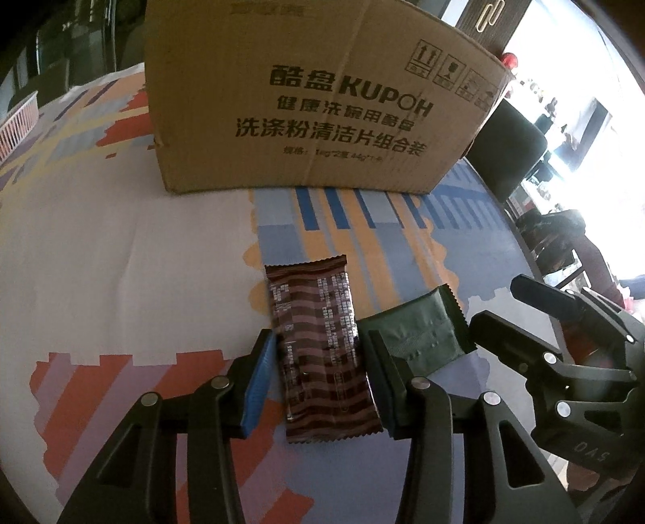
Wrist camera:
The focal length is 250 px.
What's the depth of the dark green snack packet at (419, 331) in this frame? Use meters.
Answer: About 0.141 meters
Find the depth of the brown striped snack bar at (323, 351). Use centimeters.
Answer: About 11.6 centimeters
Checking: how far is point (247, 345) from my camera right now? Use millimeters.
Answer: About 123 millimeters
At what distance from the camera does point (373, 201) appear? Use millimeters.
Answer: About 197 millimeters
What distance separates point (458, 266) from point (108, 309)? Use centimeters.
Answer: About 25.9 centimeters
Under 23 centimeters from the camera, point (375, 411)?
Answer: Yes
